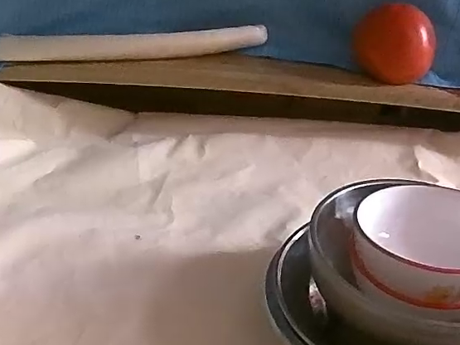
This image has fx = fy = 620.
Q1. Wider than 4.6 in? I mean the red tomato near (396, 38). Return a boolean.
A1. false

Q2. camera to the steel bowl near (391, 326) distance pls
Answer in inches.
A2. 11.0 in

